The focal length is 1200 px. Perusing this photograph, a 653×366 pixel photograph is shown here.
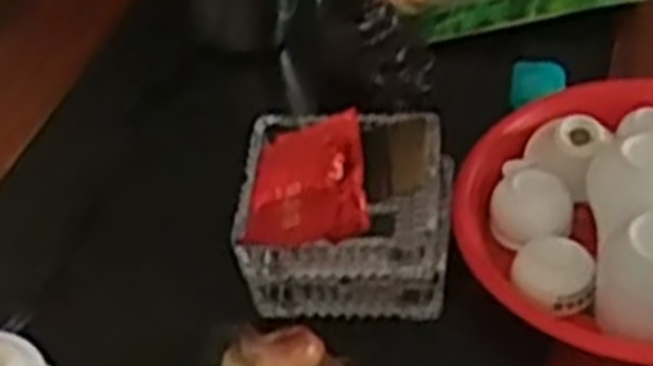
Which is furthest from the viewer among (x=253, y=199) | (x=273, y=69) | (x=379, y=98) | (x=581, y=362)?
(x=273, y=69)

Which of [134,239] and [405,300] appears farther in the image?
[134,239]

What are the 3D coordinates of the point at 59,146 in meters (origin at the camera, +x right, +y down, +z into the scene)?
(-0.188, -0.027, 0.874)

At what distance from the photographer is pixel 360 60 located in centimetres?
82.9

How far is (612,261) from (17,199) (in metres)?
0.406

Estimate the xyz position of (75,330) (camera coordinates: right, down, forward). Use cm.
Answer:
(-15.0, 8.8, 74.9)

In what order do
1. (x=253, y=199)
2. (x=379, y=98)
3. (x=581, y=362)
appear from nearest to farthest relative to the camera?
(x=581, y=362)
(x=253, y=199)
(x=379, y=98)

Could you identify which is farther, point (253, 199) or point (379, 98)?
point (379, 98)

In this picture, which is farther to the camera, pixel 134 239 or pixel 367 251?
pixel 134 239

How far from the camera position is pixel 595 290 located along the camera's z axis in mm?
697

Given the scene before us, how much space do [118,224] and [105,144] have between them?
0.082 metres

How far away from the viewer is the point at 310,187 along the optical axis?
715 mm

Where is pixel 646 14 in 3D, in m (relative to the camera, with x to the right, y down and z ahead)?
(0.249, -0.132, 0.912)

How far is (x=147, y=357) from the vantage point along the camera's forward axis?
71.1 centimetres

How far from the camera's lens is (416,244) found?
2.306ft

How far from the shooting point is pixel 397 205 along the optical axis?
2.420ft

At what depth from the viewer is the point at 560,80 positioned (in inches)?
33.77

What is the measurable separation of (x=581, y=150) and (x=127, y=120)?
0.332m

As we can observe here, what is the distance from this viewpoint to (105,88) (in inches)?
35.49

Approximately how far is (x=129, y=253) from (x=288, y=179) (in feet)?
0.430

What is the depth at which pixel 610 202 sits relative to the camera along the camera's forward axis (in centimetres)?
74.4

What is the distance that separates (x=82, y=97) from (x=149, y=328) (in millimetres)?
239
